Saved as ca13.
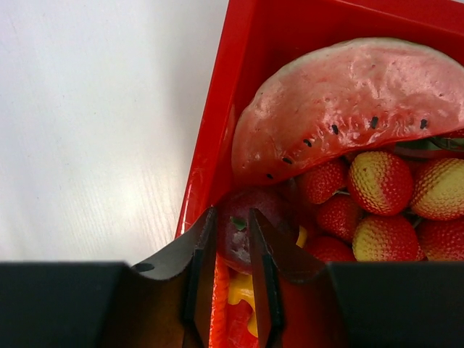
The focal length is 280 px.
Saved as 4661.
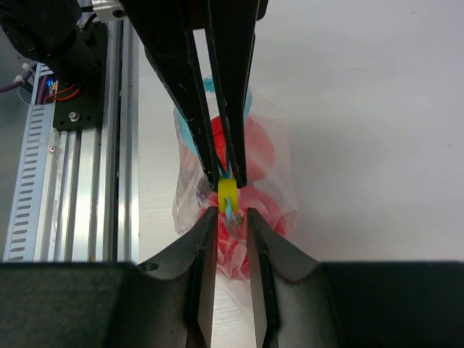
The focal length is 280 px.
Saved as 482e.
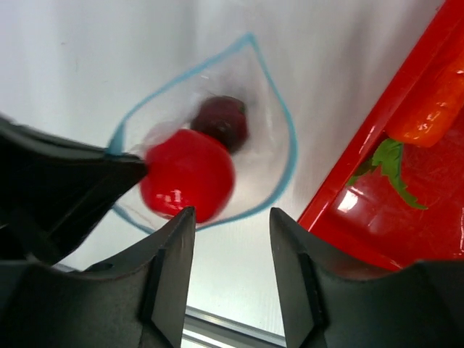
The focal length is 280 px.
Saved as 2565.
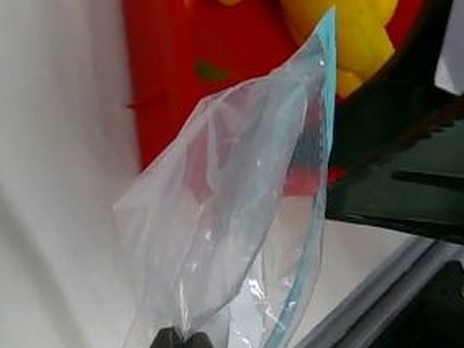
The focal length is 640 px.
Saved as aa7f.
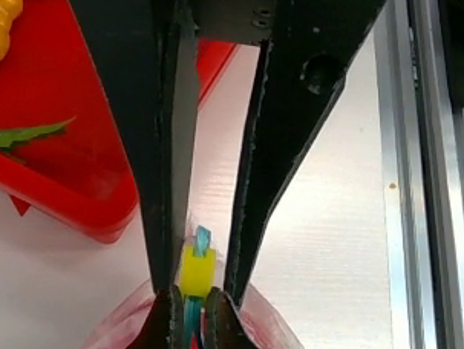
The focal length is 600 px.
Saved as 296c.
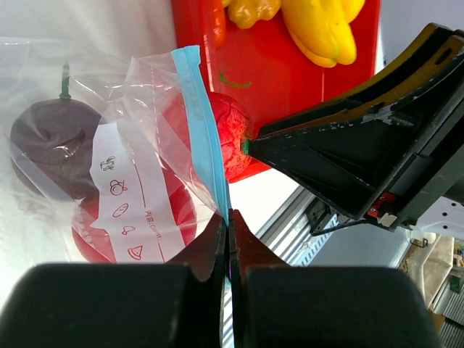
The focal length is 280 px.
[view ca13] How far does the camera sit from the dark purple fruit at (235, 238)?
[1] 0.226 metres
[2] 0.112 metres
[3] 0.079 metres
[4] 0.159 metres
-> [4]
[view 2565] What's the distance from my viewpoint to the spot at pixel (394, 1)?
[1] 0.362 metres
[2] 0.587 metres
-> [2]
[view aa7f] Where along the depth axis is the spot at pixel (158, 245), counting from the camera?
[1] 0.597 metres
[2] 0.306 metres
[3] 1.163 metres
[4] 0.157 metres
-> [4]
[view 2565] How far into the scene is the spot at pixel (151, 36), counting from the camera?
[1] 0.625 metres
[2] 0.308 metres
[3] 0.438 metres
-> [3]
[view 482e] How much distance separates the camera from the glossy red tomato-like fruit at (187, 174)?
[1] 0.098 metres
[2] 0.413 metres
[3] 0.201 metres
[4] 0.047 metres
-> [3]
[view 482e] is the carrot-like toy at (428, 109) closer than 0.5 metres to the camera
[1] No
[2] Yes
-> [2]
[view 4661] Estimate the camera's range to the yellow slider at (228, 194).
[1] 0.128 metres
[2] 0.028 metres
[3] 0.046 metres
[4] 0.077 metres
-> [1]
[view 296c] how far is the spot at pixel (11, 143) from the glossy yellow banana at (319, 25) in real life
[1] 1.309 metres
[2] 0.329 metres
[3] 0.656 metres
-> [2]
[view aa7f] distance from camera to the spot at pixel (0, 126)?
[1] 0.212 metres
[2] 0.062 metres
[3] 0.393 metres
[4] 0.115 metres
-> [3]
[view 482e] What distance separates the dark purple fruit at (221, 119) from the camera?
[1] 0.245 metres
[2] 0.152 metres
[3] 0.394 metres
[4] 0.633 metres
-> [1]
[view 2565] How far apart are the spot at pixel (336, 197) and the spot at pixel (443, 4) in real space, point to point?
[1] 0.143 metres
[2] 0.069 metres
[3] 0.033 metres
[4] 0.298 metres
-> [1]
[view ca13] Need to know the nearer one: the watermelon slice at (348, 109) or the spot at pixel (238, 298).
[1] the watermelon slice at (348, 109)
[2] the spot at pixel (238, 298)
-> [1]
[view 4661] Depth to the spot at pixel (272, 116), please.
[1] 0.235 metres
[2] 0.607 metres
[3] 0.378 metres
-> [3]
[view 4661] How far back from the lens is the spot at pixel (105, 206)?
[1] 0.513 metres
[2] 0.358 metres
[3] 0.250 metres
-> [2]
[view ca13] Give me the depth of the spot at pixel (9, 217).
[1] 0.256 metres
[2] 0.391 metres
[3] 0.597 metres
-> [1]
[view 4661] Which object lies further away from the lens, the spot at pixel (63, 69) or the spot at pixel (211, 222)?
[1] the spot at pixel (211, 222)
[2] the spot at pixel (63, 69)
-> [2]
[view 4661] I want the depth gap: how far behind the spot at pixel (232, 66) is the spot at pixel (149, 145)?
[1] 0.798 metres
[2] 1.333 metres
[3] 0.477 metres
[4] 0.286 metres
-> [4]
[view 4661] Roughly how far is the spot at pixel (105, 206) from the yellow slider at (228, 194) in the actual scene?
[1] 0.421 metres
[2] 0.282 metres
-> [2]
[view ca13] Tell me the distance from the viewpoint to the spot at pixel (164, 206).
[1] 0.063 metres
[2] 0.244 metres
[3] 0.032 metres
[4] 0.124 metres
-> [2]
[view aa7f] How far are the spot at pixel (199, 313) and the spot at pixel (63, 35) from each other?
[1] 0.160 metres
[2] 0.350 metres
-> [2]
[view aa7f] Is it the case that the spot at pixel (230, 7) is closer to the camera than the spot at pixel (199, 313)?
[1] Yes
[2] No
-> [2]
